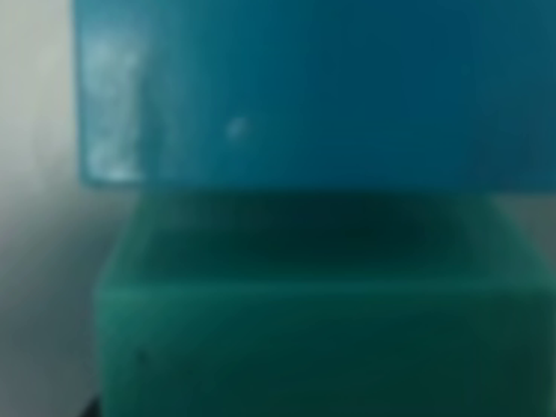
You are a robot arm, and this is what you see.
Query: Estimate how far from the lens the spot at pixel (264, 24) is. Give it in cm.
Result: Its depth is about 7.6cm.
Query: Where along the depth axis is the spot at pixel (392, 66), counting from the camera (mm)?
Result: Maybe 77mm.
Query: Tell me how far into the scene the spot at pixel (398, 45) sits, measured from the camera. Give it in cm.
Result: Looks like 7.6cm.
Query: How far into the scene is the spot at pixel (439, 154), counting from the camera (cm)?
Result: I'd say 7.8cm.
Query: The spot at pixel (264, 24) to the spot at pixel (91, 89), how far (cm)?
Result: Around 1.5cm.
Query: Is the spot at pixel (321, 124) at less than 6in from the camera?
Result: Yes
